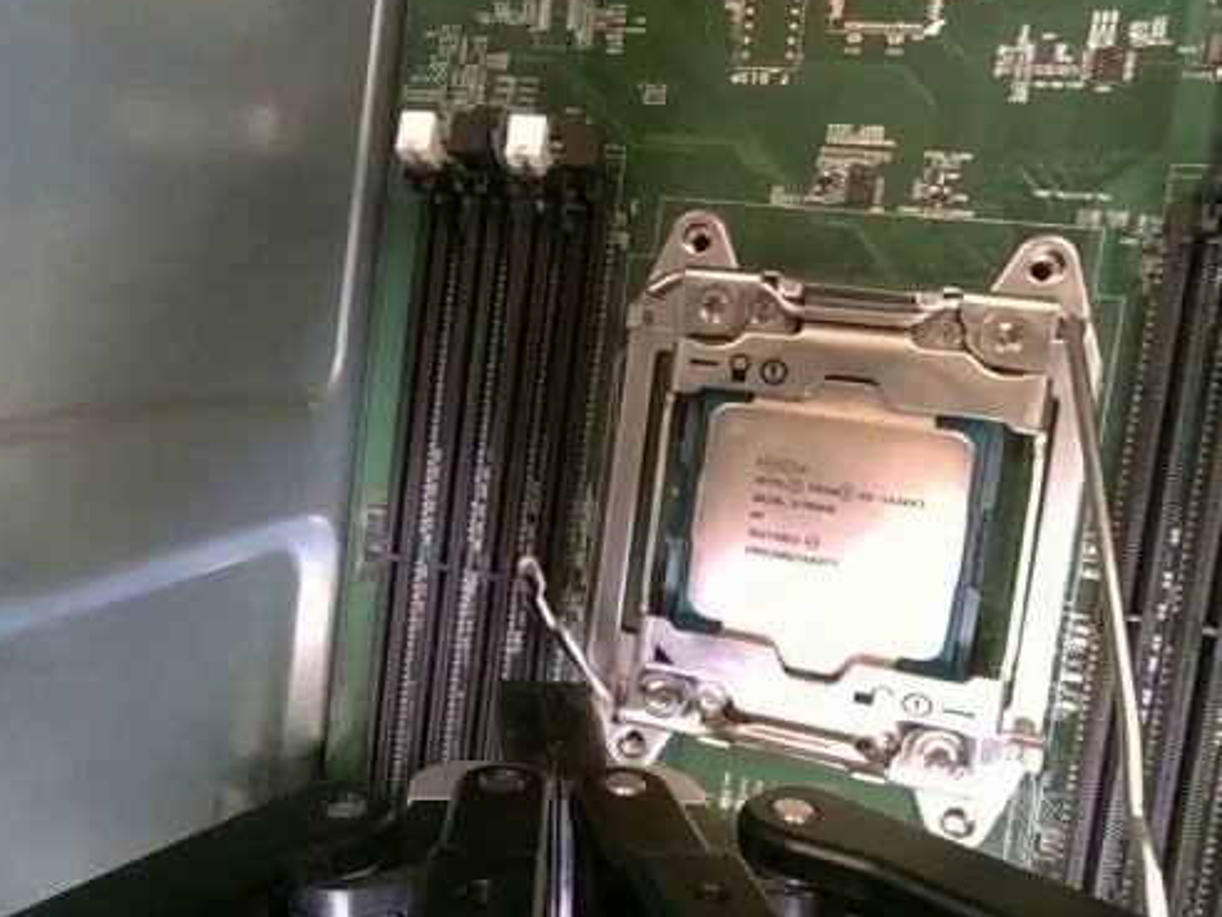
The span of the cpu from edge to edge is 4.3 centimetres.
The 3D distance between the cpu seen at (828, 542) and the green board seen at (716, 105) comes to 7.8 centimetres.
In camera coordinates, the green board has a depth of 17.3 centimetres.
